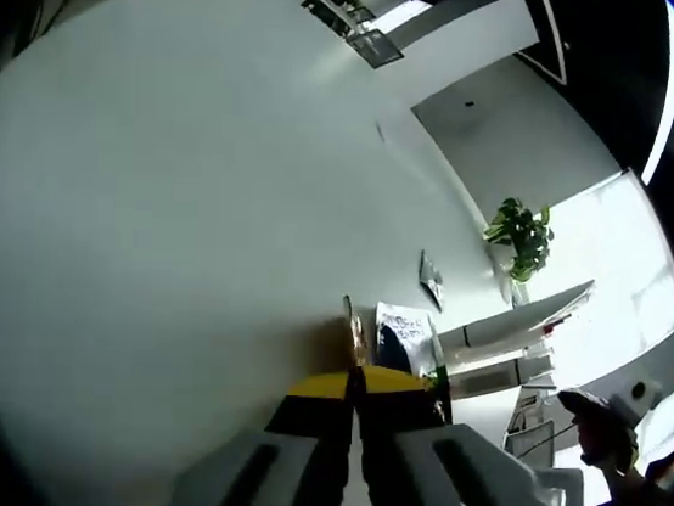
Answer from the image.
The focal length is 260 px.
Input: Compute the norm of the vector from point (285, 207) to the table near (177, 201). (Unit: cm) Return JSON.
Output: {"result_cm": 7.3}
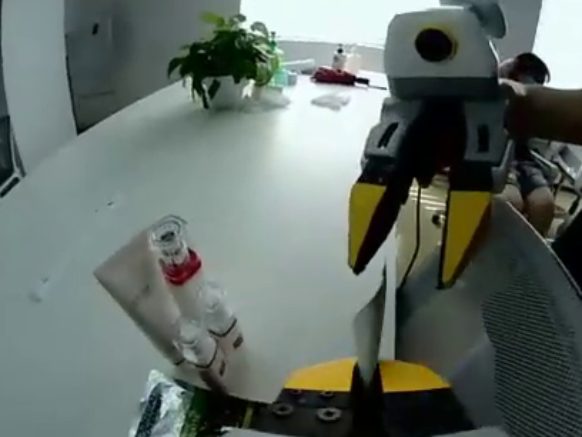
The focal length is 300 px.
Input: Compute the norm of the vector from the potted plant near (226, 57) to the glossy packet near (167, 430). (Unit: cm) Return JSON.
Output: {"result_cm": 97.6}
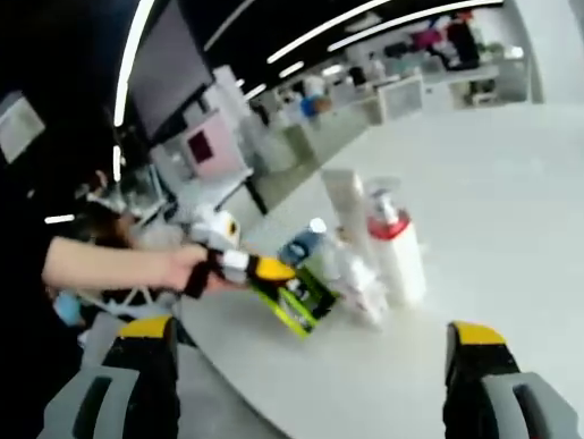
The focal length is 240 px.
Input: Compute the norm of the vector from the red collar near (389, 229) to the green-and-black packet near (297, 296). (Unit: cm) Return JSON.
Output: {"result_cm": 16.1}
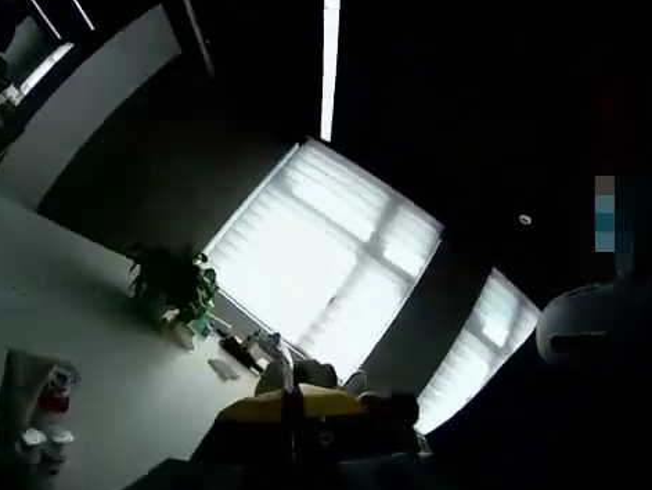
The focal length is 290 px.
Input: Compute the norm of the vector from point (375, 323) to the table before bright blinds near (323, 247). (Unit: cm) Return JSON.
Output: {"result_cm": 84.6}
